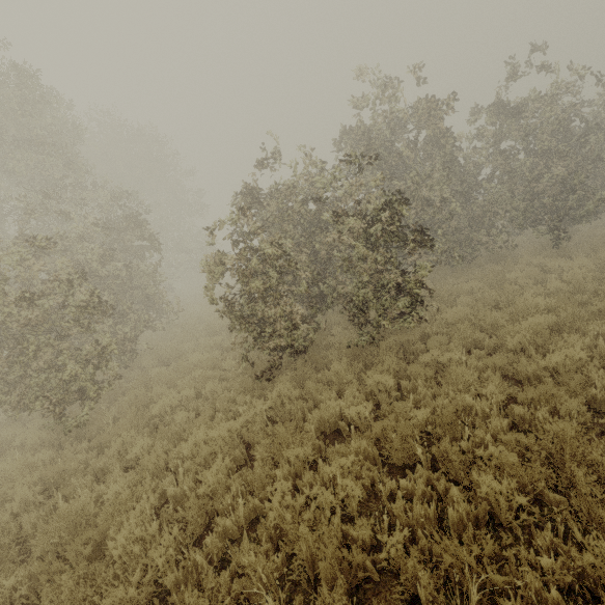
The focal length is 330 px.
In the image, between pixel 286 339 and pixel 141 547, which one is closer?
pixel 141 547

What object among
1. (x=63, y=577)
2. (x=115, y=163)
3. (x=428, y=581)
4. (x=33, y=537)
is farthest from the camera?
(x=115, y=163)

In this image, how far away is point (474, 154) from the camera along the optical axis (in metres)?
11.9

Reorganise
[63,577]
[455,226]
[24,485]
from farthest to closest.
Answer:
[455,226] → [24,485] → [63,577]

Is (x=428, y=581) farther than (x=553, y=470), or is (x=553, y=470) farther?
(x=553, y=470)

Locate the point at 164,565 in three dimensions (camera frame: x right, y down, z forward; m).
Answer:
(-1.55, 2.92, 3.79)

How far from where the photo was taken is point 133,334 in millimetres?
10339

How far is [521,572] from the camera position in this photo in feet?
10.6

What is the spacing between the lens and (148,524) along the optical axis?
4168mm

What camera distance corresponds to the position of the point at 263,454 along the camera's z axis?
199 inches

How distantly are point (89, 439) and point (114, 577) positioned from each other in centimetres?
469

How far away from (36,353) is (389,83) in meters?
13.0

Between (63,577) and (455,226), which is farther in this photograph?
(455,226)

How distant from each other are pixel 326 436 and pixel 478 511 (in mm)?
2668

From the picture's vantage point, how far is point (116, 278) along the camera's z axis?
36.6ft

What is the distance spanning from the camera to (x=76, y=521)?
15.4ft

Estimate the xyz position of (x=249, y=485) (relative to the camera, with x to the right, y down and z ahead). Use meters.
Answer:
(-0.80, 2.73, 5.07)

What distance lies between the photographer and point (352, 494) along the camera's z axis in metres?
4.15

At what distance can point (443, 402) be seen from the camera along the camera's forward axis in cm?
554

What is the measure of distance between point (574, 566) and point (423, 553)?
125 centimetres

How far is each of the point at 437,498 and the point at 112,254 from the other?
10678 millimetres

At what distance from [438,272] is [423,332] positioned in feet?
17.5

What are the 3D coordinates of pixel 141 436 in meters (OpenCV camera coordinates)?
(-3.23, 2.67, 6.68)
